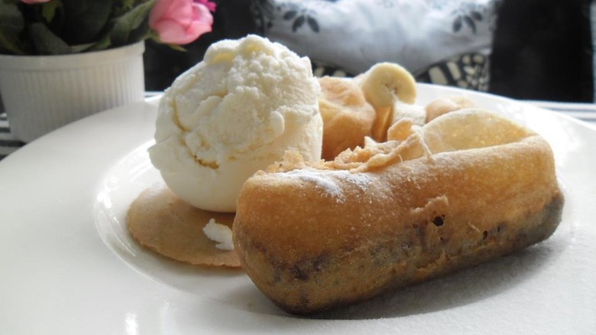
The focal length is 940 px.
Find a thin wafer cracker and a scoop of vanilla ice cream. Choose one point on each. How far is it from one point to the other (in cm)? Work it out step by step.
Thin wafer cracker: at (177, 229), depth ≈ 33.6 cm
Scoop of vanilla ice cream: at (234, 119), depth ≈ 33.5 cm
Difference in the image plane ≈ 4.4 cm
Depth difference = 33.6 − 33.5 = 0.1 cm
Straight-line distance = √(difference in the image plane² + depth difference²) = √(4.4² + 0.1²) = 4.4 cm
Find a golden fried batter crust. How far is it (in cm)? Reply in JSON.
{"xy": [396, 210], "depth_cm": 28.5}
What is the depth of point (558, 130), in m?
0.39
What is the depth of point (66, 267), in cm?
28.9
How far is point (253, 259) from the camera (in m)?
0.28
